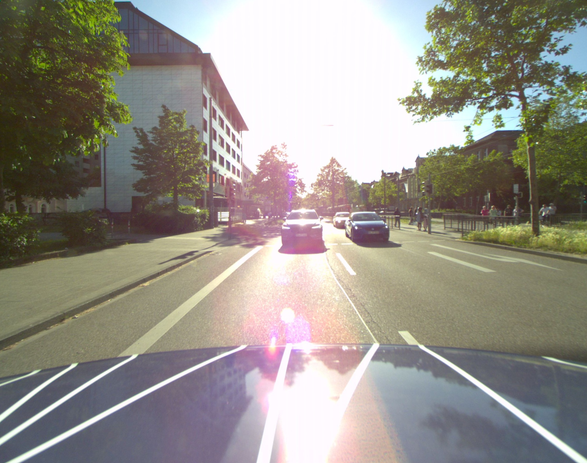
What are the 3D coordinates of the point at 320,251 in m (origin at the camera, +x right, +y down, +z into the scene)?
(1.08, 0.82, 10.54)

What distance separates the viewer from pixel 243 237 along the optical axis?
17.1m

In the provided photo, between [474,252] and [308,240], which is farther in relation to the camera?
[308,240]

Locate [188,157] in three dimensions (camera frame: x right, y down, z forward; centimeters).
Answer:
(-793, -554, 1884)

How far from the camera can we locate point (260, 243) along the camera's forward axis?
45.7 feet

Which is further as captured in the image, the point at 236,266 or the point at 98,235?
the point at 98,235

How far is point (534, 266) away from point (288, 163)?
1219 inches

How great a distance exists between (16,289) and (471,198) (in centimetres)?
7216

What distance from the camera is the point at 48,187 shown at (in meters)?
18.4

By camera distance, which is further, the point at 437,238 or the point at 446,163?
the point at 446,163

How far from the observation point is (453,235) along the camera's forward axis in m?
14.7

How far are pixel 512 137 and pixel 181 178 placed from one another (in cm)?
6304

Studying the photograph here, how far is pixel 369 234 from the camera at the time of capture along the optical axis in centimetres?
1243

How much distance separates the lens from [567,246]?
26.5 ft

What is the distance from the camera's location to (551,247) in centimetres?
836

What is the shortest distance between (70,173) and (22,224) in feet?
64.1

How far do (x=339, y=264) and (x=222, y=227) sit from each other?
63.7 feet

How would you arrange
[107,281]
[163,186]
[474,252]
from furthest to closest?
[163,186], [474,252], [107,281]

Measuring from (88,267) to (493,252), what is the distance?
42.8 feet

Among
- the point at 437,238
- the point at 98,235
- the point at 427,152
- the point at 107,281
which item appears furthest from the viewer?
the point at 427,152

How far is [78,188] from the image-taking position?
21.7 meters

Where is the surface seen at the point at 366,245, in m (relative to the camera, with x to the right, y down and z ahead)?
(3.34, 0.61, 12.04)

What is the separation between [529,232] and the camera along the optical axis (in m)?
10.2
